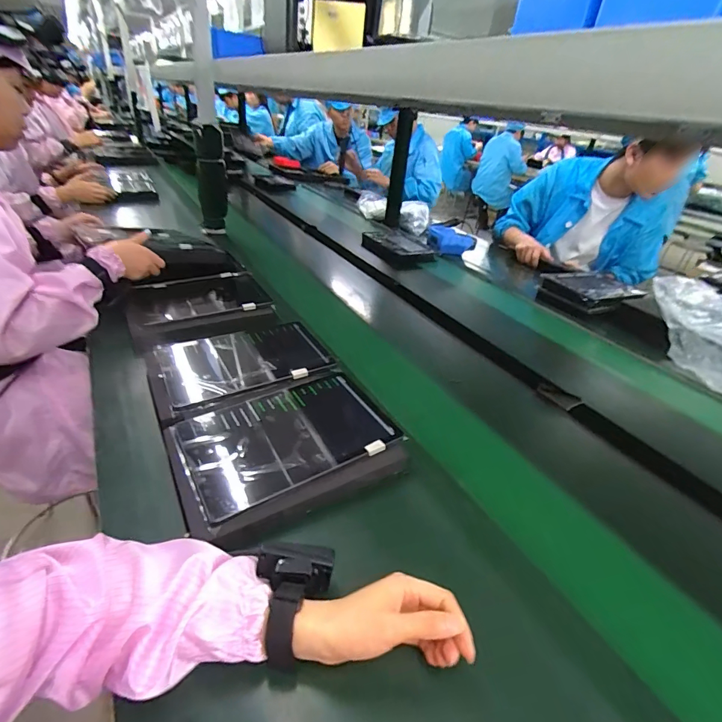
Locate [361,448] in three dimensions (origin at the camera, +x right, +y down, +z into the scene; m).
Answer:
(0.000, 0.111, 0.507)

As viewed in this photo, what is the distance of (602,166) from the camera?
144.5 centimetres

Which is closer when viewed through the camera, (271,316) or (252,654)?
(252,654)

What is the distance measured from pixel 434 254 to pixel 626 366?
0.683 meters

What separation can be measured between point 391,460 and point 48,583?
1.134ft

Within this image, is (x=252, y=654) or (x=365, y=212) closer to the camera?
(x=252, y=654)

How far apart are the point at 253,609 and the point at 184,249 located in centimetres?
80.0

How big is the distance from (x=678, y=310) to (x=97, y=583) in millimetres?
1105

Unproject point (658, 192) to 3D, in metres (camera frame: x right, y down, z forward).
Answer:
(1.008, -0.572, 1.358)

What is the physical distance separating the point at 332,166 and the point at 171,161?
0.961m

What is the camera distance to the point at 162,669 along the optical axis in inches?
11.69

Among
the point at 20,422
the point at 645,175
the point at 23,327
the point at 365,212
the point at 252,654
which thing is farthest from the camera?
the point at 365,212

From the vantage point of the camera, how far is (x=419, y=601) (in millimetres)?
334

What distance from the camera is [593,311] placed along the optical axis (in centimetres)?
104.6

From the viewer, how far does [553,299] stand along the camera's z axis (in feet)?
3.660

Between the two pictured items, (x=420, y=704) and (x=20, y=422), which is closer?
(x=420, y=704)

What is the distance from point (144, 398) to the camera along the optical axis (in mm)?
635

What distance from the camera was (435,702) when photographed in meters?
0.327

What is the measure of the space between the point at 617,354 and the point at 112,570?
103.8cm

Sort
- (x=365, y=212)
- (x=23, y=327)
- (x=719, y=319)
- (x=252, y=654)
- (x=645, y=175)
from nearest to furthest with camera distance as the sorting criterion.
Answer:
(x=252, y=654), (x=23, y=327), (x=719, y=319), (x=645, y=175), (x=365, y=212)

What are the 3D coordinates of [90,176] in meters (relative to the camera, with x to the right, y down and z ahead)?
(-1.070, -0.730, 1.585)

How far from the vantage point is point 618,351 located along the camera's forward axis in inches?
37.25

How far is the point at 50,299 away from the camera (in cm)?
64.1
